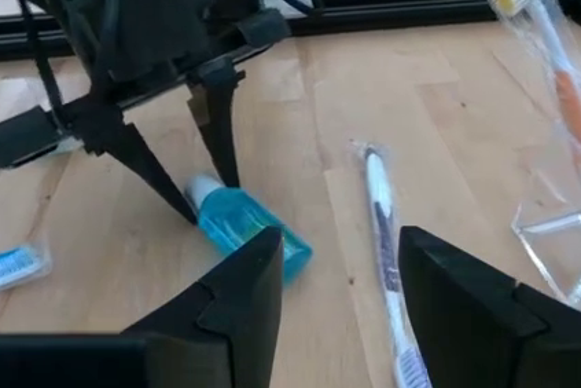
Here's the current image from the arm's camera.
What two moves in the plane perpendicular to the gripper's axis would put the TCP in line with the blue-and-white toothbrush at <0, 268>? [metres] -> It's 0.17 metres to the left and 0.08 metres down.
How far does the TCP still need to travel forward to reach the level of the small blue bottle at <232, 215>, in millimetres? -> 134 millimetres forward.
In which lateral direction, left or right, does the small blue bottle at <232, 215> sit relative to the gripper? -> Pretty sure it's left.
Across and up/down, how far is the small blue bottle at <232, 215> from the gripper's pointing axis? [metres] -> The alignment correction needed for the small blue bottle at <232, 215> in the end effector's frame is 0.05 metres to the left and 0.06 metres down.
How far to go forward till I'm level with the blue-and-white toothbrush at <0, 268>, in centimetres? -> About 11 centimetres.
